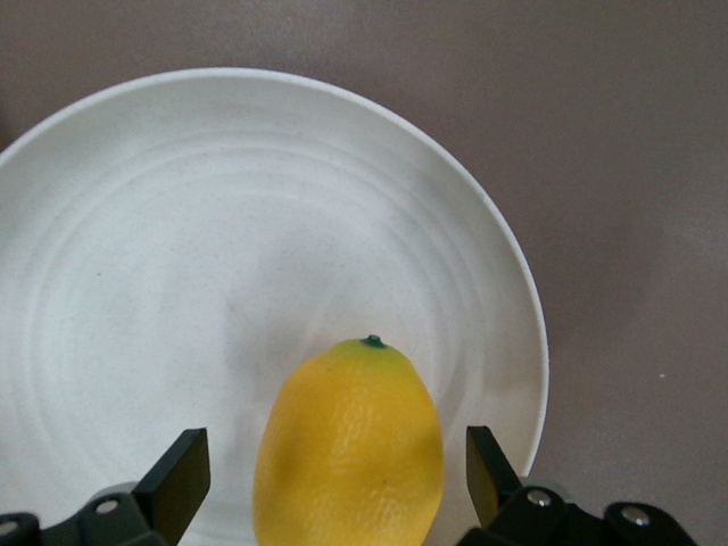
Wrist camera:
Operator: In which direction and by how much should the end effector translate sideways to align with the lemon near (x=349, y=471) (m)?
Robot: Right: 0.006 m
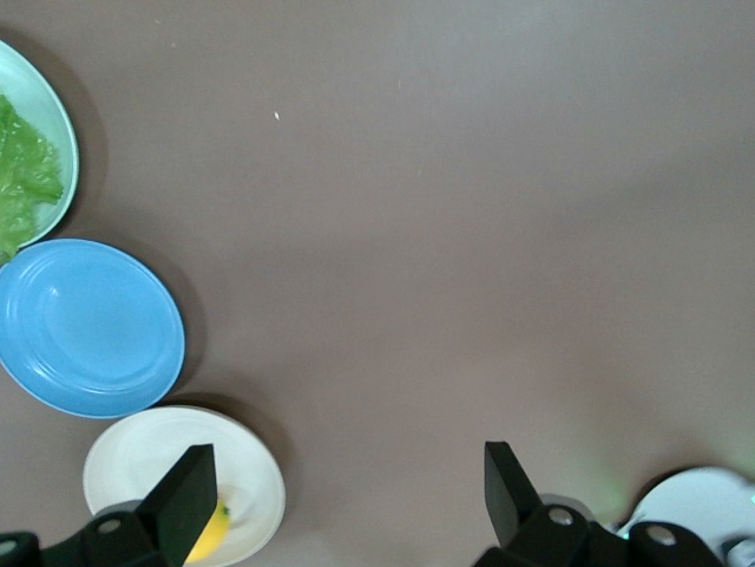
Operator: In which direction and by how much should the end effector translate sideways to align with the lemon near (x=210, y=543) (m)?
Robot: Left: 0.173 m
